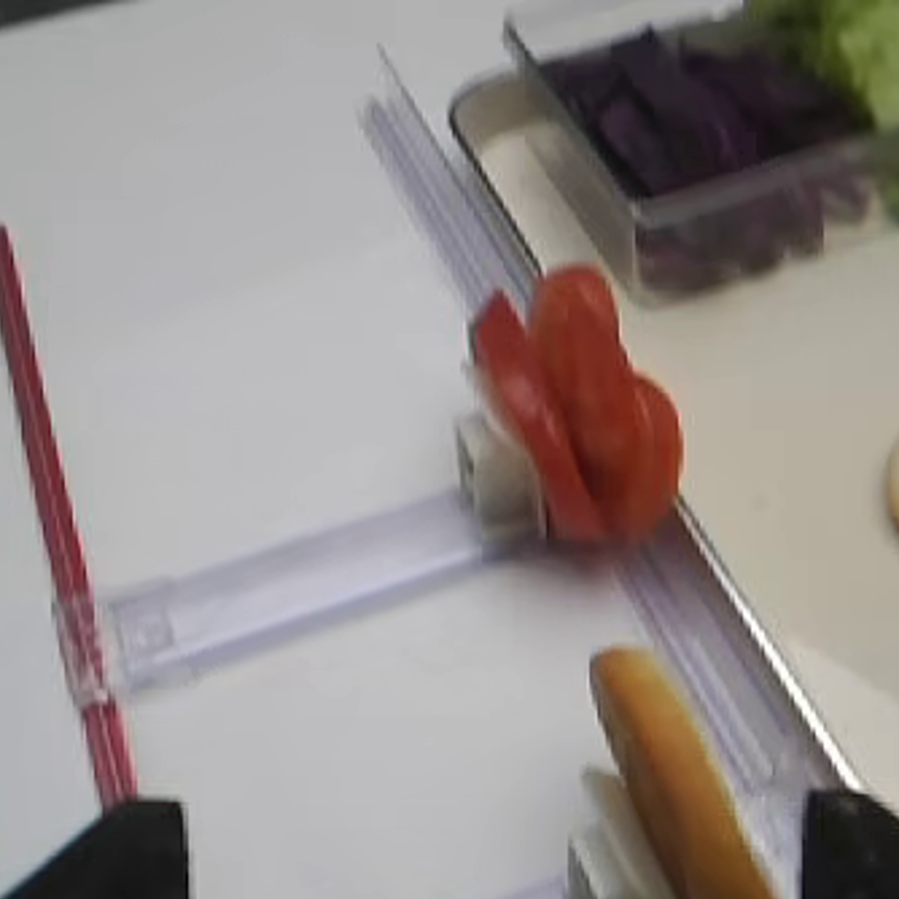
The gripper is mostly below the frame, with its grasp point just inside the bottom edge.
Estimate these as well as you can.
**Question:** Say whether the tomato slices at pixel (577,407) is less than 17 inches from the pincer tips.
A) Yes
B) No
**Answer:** A

